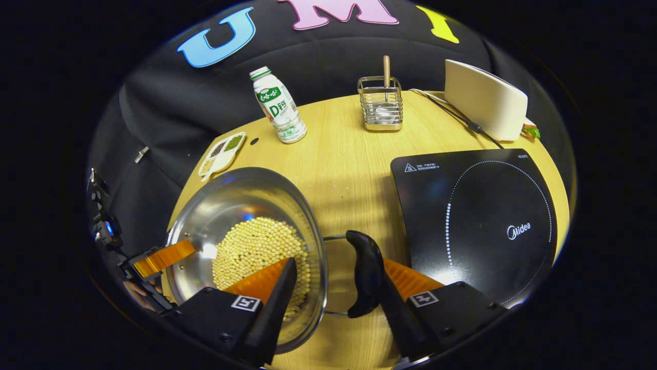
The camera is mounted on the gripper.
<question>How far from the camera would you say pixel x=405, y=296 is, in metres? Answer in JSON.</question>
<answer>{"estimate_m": 0.070}</answer>
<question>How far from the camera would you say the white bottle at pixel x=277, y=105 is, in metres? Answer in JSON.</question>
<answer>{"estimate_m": 0.261}</answer>
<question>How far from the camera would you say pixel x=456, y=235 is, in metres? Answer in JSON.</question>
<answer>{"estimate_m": 0.109}</answer>
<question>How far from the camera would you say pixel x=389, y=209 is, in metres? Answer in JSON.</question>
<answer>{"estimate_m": 0.198}</answer>
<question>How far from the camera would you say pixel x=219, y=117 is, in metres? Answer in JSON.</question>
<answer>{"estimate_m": 0.511}</answer>
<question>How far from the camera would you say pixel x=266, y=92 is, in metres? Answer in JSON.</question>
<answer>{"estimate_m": 0.235}</answer>
